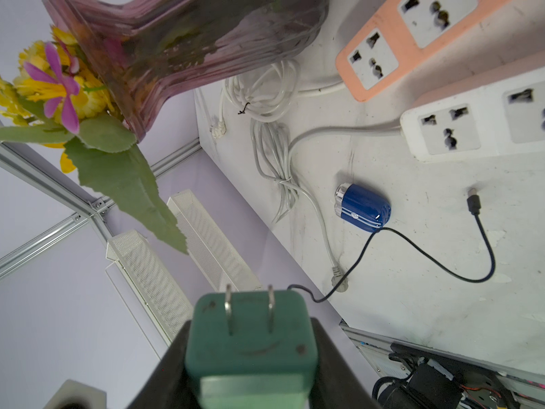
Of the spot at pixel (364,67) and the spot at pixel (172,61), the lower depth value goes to the spot at pixel (172,61).
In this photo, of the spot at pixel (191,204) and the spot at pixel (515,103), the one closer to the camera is the spot at pixel (515,103).
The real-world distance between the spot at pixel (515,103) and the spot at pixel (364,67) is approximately 4.0 inches.
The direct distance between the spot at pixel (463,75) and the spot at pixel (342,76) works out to 3.6 inches.
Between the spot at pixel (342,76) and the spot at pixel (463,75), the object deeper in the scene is the spot at pixel (342,76).
